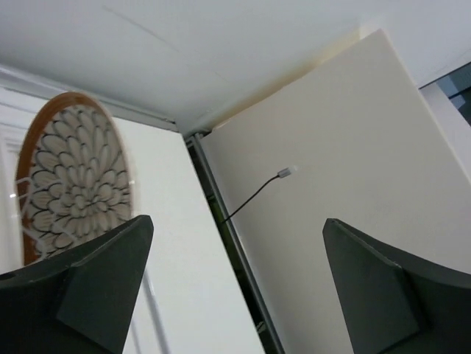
* **end effector tip to the plate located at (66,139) distance:** 208 mm
